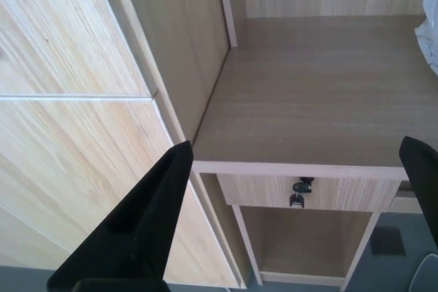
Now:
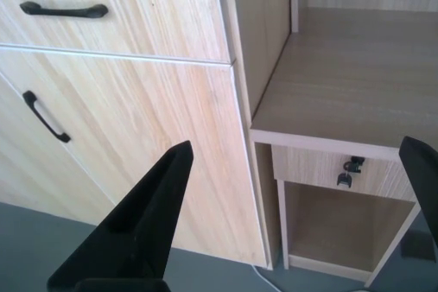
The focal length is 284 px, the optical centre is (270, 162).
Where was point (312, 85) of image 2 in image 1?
[254, 104]
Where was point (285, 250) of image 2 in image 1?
[255, 268]
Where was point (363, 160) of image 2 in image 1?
[312, 179]
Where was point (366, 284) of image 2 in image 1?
[341, 289]
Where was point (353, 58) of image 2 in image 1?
[295, 70]
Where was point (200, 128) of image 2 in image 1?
[136, 164]
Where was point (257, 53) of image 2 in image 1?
[187, 78]
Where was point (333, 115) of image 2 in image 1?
[276, 135]
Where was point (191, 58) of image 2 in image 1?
[106, 94]
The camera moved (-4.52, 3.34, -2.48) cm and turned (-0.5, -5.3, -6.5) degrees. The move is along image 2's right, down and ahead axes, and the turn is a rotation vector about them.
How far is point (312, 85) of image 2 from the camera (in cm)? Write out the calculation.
Same point in image 1: (254, 104)
Lens distortion: small
Corrected for the turn = (254, 104) rotated by (0.5, 5.3, 6.5) degrees = (287, 101)
Parallax in x = 287 - 312 = -25 px
Pixels from centre = 287 - 270 = 17 px
Depth = (focal length * move right - pixels from centre * move ahead) / parallax = (284 * (-4.52) - 17 * (-2.48)) / (-25) = (-1283.68 - (-42.16)) / (-25) = -1241.52 / (-25) = 49.7 cm
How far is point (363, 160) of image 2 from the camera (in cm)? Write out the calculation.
Same point in image 1: (312, 179)
Lens distortion: small
Corrected for the turn = (312, 179) rotated by (0.5, 5.3, 6.5) degrees = (337, 183)
Parallax in x = 337 - 363 = -26 px
Pixels from centre = 337 - 270 = 67 px
Depth = (focal length * move right - pixels from centre * move ahead) / parallax = (284 * (-4.52) - 67 * (-2.48)) / (-26) = (-1283.68 - (-166.16)) / (-26) = -1117.52 / (-26) = 43.0 cm
